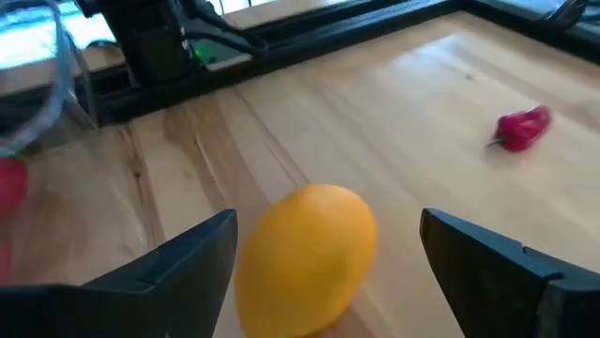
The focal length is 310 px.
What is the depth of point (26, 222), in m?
0.20
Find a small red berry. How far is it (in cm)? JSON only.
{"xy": [522, 129], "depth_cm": 21.6}
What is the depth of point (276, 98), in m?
0.29
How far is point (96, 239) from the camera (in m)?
0.19
